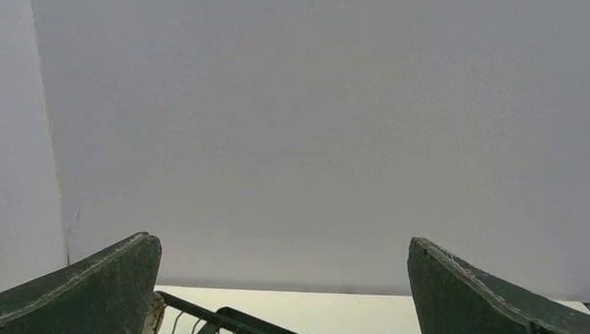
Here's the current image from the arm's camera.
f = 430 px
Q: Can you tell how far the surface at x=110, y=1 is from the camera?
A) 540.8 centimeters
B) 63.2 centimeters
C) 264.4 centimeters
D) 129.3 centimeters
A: B)
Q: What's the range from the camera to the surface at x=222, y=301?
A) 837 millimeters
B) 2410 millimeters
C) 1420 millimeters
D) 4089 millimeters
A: A)
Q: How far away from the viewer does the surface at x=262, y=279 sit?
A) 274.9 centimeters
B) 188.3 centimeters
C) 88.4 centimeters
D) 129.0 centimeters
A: C)
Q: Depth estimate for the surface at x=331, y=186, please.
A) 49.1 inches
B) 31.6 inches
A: B)
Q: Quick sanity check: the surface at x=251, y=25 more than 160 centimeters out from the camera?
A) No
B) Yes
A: A)
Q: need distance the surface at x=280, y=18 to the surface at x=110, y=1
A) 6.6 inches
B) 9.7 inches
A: B)
